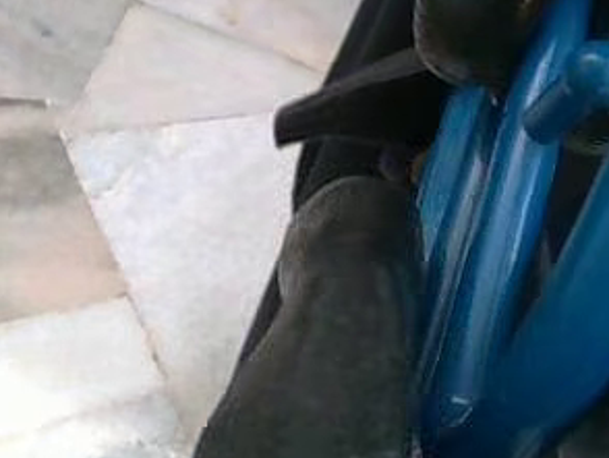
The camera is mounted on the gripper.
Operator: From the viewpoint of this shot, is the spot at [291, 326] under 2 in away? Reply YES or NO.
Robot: NO.
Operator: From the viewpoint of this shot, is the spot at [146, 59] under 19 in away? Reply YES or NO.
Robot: NO.
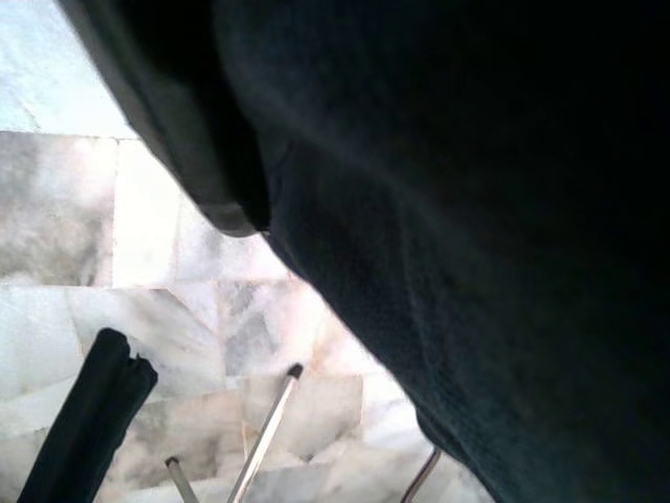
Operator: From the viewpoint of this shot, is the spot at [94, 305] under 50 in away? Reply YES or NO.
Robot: YES.
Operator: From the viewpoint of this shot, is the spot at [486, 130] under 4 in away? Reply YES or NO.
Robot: YES.
